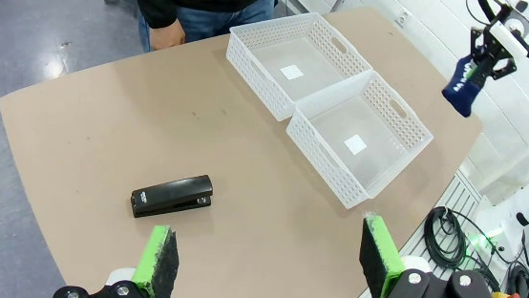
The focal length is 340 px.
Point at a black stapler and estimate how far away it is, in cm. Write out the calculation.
Position in the image: (187, 193)
Edge pixels: (131, 204), (212, 189)
Size in the image = √((212 - 131)² + (204 - 189)²) = 82 px
Physical size ≈ 11.6 cm
Distance from the camera = focal length × physical size / size in the image = 340 × 11.6 / 82 = 48.1 cm
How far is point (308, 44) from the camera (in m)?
0.856
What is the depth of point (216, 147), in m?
0.589
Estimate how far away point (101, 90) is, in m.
0.567
